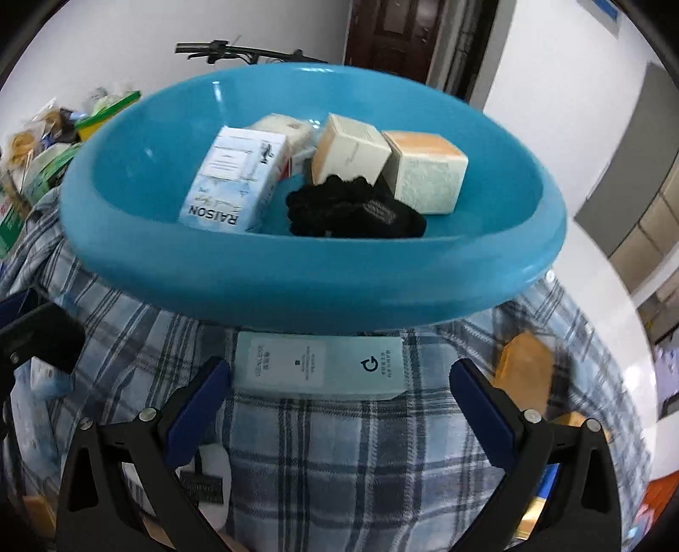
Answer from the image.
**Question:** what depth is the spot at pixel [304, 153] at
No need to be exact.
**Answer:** The spot at pixel [304, 153] has a depth from the camera of 21 cm.

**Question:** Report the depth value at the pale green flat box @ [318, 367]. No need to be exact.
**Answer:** The depth at the pale green flat box @ [318, 367] is 11 cm.

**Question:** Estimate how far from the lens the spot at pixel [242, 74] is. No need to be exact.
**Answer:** The camera sees the spot at pixel [242, 74] at a depth of 21 cm.

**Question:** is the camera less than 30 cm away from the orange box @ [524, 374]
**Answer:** Yep

